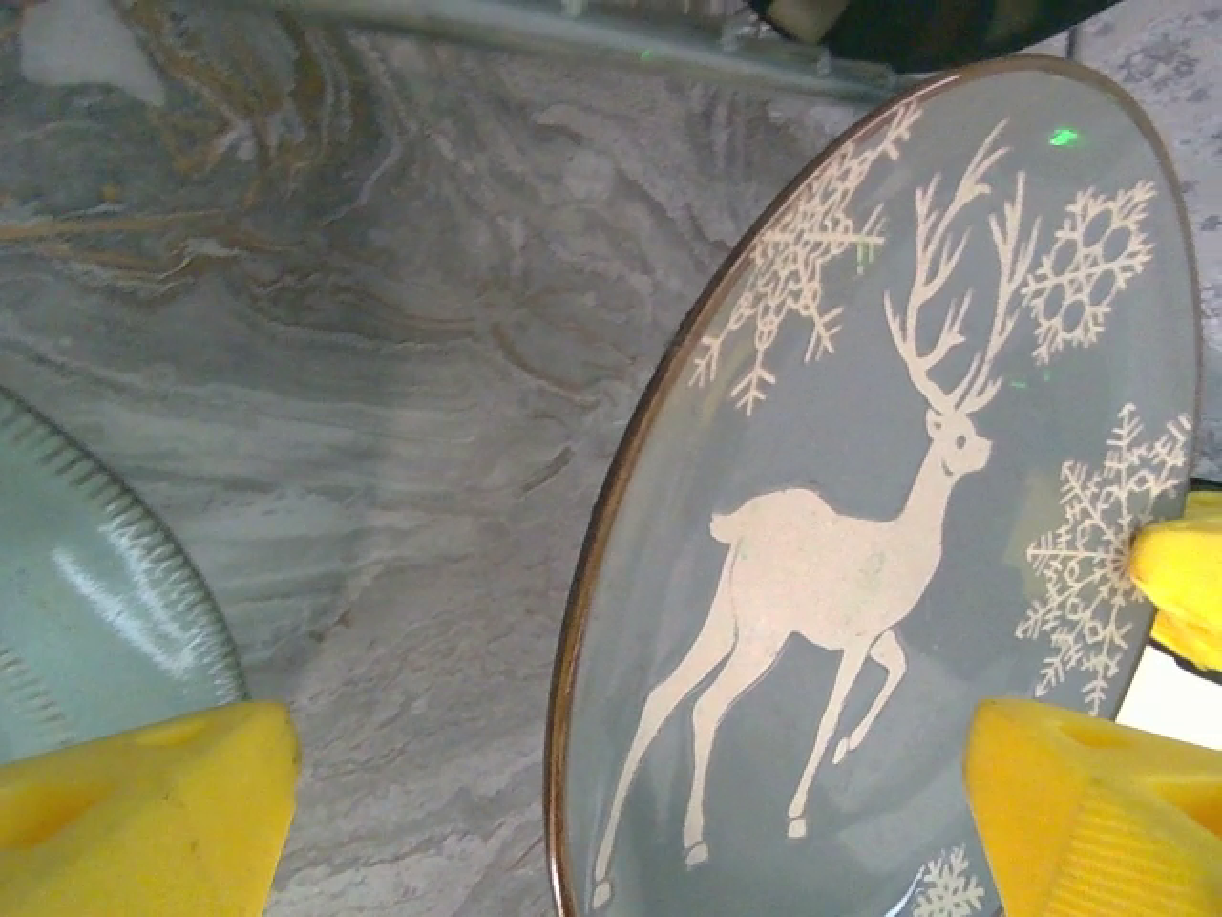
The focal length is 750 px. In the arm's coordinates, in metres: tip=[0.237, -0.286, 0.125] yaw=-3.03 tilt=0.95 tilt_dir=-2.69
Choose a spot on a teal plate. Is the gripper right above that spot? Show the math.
Teal plate: at (117, 640)
Spot straight below the gripper: (559, 713)
Error right in the image ≈ -0.026 m
Error up in the image ≈ -0.003 m
Image right, in the arm's axes = (cos(yaw), sin(yaw)) = (cos(-3.03), sin(-3.03)) = (-0.994, -0.111)
Image up, in the arm's axes = (-sin(yaw), cos(yaw)) = (0.111, -0.994)
Move = error right × image right + error up × image up = -0.026 × (-0.994, -0.111) + (-0.003) × (0.111, -0.994) = (0.026, 0.006) m
New position = tip + move = (0.237, -0.286) + (0.026, 0.006) = (0.263, -0.280) m
Length of the move = √(0.026² + 0.006²) = 0.027 m
Lined up (within 0.02 m)? 0.027 ≥ 0.02, so no
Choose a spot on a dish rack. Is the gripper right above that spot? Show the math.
Dish rack: at (711, 39)
Spot straight below the gripper: (559, 713)
Error right in the image ≈ 0.185 m
Error up in the image ≈ 0.156 m
Image right, in the arm's axes = (cos(yaw), sin(yaw)) = (cos(-3.03), sin(-3.03)) = (-0.994, -0.111)
Image up, in the arm's axes = (-sin(yaw), cos(yaw)) = (0.111, -0.994)
Move = error right × image right + error up × image up = 0.185 × (-0.994, -0.111) + 0.156 × (0.111, -0.994) = (-0.167, -0.176) m
New position = tip + move = (0.237, -0.286) + (-0.167, -0.176) = (0.070, -0.462) m
Length of the move = √((-0.167)² + (-0.176)²) = 0.243 m
Lined up (within 0.02 m)? 0.243 ≥ 0.02, so no
